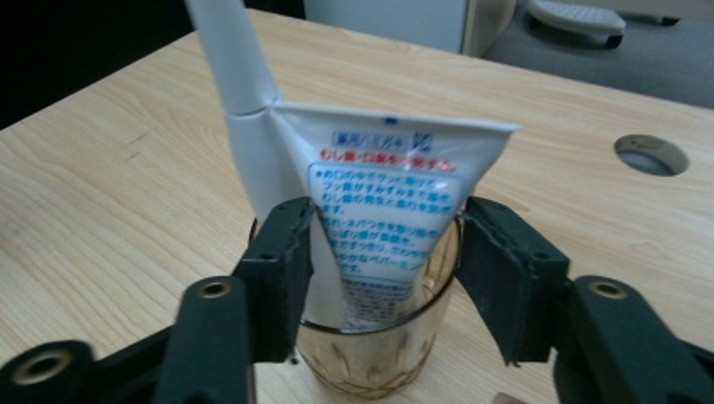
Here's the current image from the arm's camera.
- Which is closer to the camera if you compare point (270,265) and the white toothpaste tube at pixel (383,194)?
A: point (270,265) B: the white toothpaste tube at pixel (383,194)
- A
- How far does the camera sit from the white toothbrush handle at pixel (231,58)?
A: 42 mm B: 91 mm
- B
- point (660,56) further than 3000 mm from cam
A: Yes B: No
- B
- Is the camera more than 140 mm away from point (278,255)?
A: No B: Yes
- A
